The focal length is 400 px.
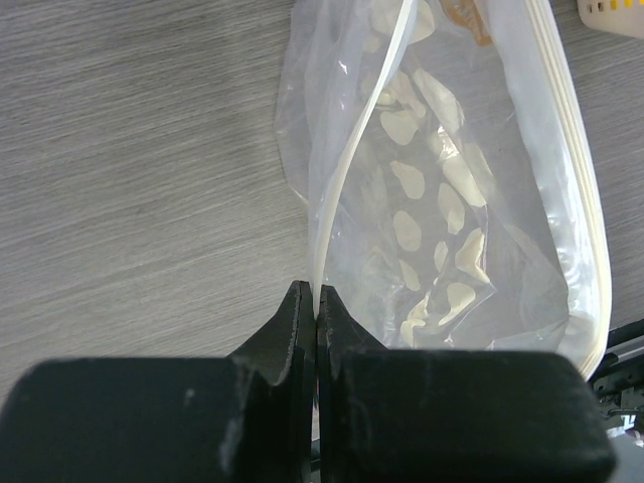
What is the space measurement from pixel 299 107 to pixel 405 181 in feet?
0.34

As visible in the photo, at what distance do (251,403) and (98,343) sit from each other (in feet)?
1.11

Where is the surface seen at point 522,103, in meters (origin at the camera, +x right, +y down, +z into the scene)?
(0.149, -0.105, 0.293)

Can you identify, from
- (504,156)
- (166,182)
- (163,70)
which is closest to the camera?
(163,70)

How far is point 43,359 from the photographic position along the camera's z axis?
12.36 inches

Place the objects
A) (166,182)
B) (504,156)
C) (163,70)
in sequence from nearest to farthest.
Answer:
(163,70)
(166,182)
(504,156)

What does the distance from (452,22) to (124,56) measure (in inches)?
9.31

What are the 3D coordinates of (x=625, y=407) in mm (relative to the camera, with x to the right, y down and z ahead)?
(369, 199, 477)

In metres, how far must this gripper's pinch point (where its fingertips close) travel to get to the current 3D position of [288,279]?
0.19

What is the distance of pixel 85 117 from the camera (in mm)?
267

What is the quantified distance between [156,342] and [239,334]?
2.72 inches

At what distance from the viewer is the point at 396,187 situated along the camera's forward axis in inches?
12.80

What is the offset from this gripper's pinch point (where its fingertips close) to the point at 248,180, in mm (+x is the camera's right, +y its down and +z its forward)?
(-54, -67, 154)

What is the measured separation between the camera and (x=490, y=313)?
0.35 m

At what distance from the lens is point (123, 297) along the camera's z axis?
1.023ft

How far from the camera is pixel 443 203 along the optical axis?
331 millimetres

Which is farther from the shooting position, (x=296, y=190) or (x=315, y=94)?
(x=296, y=190)

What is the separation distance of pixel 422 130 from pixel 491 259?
12.6cm

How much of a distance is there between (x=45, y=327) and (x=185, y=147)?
7.11 inches

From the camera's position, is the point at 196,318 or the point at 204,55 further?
the point at 196,318

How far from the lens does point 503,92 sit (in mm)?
309

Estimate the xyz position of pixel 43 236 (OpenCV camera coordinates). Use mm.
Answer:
(-204, -5, 285)

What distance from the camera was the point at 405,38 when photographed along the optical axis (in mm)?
291

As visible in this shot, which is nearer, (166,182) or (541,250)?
(166,182)

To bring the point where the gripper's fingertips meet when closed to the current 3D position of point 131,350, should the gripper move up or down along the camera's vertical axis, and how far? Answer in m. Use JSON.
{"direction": "down", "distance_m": 0.071}

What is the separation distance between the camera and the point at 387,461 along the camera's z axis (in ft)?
0.10

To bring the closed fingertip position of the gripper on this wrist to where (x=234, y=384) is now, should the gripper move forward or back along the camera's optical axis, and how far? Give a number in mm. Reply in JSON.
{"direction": "back", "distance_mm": 115}
